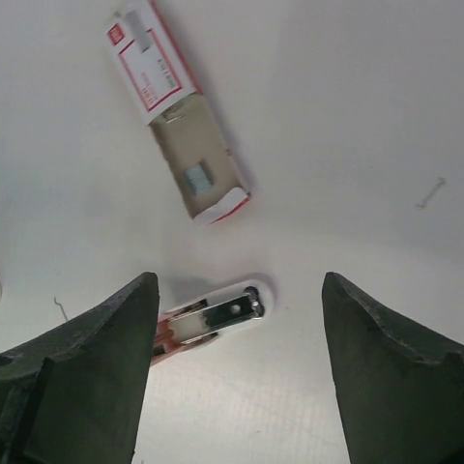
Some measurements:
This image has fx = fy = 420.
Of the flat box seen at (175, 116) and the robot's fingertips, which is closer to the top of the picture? The flat box seen at (175, 116) is nearer the top of the picture than the robot's fingertips.
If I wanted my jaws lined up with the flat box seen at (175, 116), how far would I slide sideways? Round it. From here, 4 centimetres left.
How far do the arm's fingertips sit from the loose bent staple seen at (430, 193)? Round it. It's 14 centimetres.
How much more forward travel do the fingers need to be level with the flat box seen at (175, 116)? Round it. Looks like 13 centimetres.
